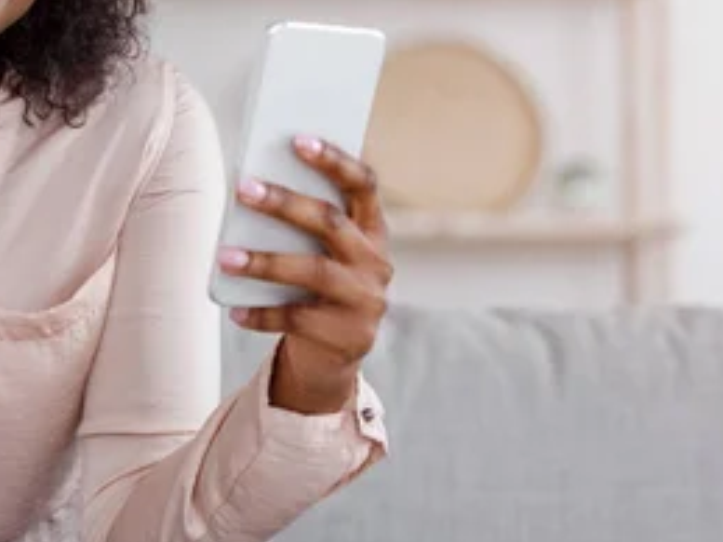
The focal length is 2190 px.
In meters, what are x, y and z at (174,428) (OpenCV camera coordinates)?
(-0.13, 0.11, 1.50)

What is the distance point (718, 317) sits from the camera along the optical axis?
1967 millimetres

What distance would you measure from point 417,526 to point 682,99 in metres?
2.30

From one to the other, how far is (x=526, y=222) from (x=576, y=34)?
464 mm

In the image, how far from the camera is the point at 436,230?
3664 millimetres

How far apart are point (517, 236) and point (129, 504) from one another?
2.33 m

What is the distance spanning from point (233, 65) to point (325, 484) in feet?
8.46

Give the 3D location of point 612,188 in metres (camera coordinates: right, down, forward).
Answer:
(0.46, -0.15, 3.99)

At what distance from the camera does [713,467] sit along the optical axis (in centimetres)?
187

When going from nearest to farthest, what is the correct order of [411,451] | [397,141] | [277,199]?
[277,199] → [411,451] → [397,141]

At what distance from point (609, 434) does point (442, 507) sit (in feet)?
0.52

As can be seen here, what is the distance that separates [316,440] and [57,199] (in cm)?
34

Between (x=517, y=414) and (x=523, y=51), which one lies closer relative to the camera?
(x=517, y=414)

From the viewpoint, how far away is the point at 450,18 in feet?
12.9

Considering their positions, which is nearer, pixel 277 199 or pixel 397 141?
pixel 277 199

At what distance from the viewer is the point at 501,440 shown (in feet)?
6.08

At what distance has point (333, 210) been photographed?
1.27 metres

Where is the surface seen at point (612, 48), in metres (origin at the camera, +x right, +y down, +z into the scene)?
(0.46, -0.41, 4.00)

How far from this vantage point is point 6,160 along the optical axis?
1.57 meters

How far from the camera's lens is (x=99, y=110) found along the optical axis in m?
1.60

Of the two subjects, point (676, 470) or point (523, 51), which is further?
point (523, 51)

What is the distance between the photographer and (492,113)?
153 inches

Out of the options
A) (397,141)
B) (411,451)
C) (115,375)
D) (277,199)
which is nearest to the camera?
(277,199)
